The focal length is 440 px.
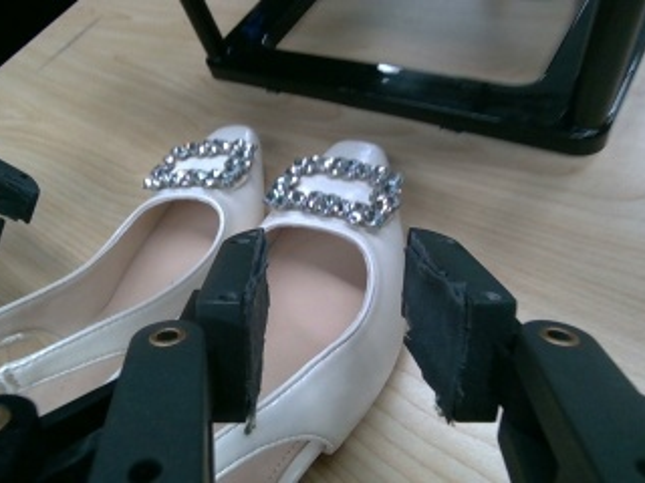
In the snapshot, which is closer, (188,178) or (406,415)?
(406,415)

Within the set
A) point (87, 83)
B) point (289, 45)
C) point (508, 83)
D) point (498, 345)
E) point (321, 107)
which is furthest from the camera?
point (87, 83)

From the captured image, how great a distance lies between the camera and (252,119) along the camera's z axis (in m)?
0.296

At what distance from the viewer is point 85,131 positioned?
0.344 metres

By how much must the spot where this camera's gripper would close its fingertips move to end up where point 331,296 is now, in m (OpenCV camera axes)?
(0.001, 0.020, 0.097)

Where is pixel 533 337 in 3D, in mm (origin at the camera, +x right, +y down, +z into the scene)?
(33, 15, 71)

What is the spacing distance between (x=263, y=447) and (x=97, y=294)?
129mm

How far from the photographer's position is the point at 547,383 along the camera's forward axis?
0.062 m

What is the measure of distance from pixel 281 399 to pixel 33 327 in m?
0.117

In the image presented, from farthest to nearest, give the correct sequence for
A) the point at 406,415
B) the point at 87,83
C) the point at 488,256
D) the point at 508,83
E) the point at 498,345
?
1. the point at 87,83
2. the point at 508,83
3. the point at 488,256
4. the point at 406,415
5. the point at 498,345

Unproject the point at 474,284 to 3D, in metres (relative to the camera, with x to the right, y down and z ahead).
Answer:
(0.027, 0.008, 0.079)

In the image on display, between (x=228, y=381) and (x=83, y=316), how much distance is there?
0.162 metres

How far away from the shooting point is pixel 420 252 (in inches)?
3.78

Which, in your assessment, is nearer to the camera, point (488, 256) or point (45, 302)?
point (45, 302)

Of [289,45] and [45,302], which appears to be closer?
[45,302]

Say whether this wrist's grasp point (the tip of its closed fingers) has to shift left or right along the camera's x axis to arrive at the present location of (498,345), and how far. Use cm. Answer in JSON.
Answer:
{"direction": "right", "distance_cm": 2.7}

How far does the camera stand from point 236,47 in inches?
12.83

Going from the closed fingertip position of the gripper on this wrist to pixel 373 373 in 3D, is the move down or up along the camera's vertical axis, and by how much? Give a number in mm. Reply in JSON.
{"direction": "down", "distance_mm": 41}

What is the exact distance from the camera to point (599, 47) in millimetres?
177

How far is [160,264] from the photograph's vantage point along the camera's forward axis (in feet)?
0.764

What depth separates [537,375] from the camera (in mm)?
65

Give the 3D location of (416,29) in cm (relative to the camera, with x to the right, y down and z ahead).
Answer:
(6.4, -14.6, 30.2)

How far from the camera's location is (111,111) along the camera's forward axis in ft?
1.144

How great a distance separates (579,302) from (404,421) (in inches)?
3.35

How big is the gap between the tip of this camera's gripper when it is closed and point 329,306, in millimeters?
98

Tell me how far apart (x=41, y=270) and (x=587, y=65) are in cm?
31.6

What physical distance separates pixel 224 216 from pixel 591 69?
0.167 metres
